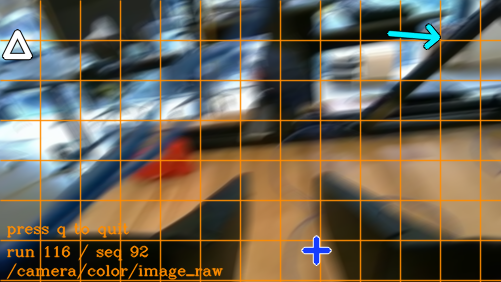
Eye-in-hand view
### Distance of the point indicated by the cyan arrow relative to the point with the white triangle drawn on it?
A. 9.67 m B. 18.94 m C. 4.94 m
C.

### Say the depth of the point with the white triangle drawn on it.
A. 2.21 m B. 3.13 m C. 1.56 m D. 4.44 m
B.

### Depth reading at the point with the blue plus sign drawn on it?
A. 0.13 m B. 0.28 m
B.

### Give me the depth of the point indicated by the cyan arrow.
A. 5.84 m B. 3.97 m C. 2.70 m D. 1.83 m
C.

